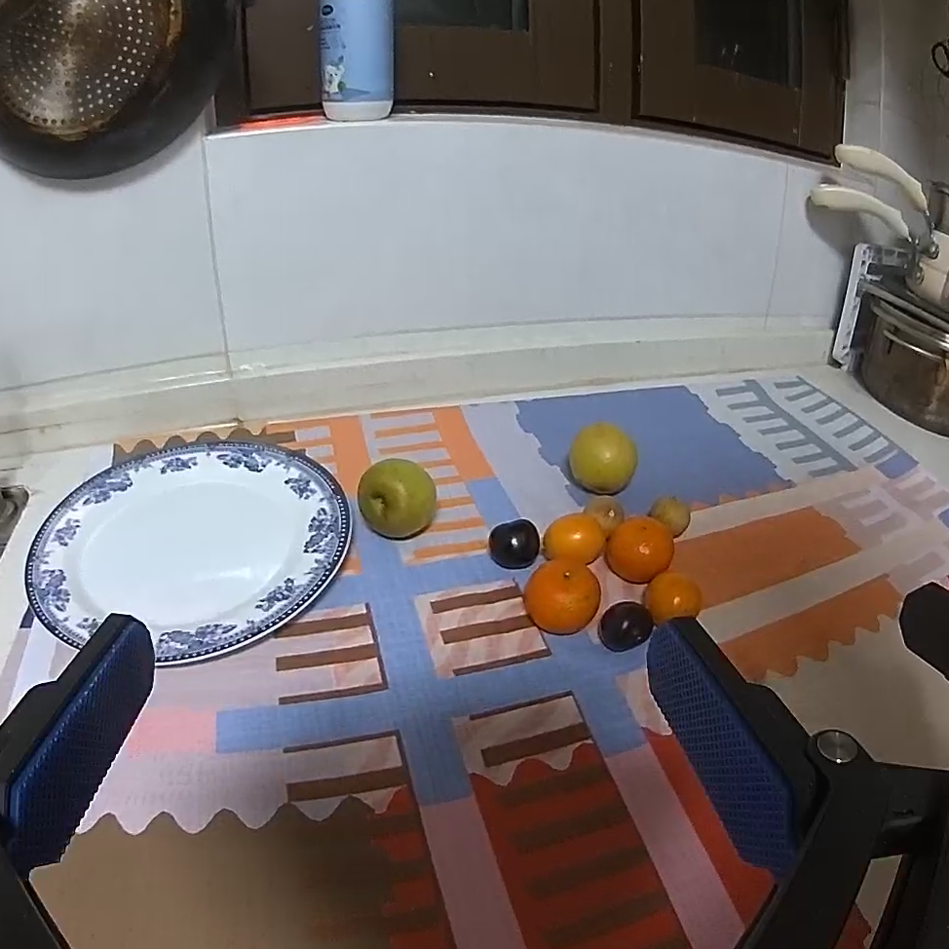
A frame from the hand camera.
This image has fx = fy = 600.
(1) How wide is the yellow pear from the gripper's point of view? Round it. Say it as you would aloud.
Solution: Five centimetres
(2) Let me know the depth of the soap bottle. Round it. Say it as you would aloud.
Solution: Thirty-eight centimetres
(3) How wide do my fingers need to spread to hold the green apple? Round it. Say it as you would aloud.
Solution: Five centimetres
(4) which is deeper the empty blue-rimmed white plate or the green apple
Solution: The green apple
